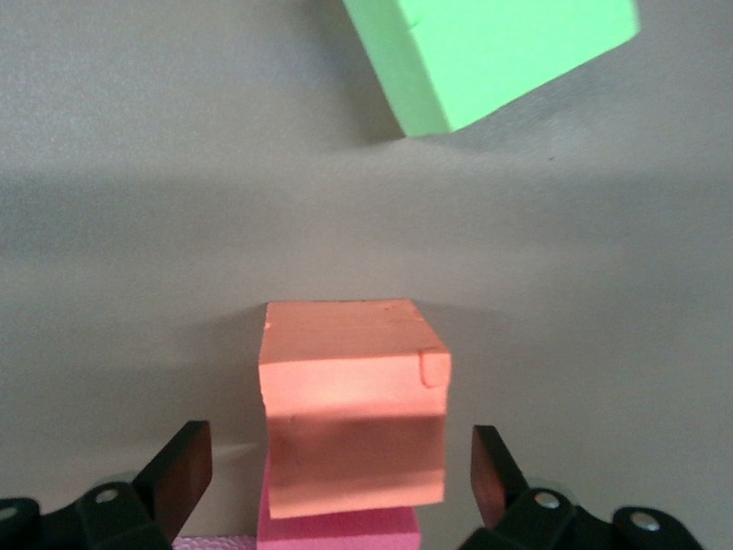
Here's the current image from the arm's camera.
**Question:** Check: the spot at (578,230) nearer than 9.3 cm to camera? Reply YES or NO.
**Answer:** NO

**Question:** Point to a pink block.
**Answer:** (338,529)

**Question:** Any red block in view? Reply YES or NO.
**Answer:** YES

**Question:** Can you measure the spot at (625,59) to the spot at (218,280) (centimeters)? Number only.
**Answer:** 19.1

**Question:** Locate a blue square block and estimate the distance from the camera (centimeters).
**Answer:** not in view

